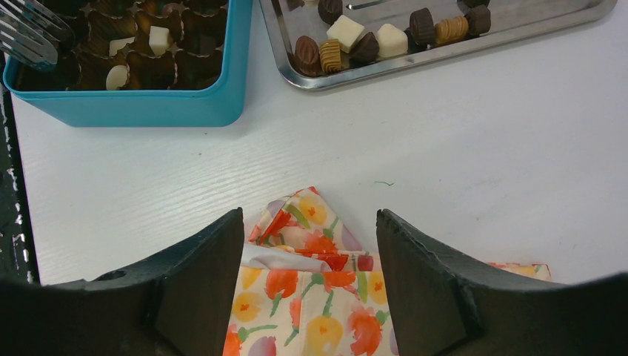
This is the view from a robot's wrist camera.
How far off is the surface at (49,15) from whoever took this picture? roughly 11.0 inches
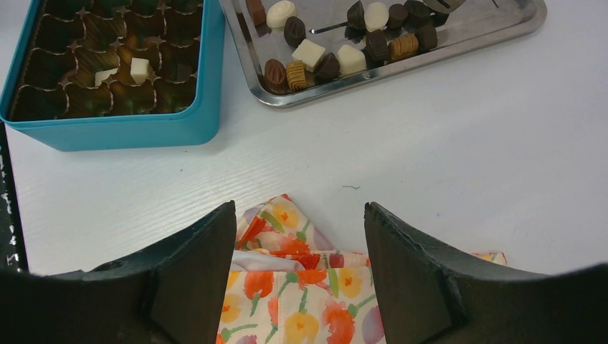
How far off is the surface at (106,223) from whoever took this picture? roughly 11.8 inches
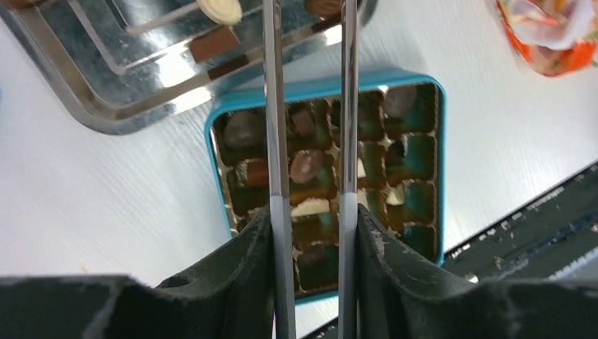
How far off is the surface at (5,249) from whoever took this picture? roughly 12.5 inches
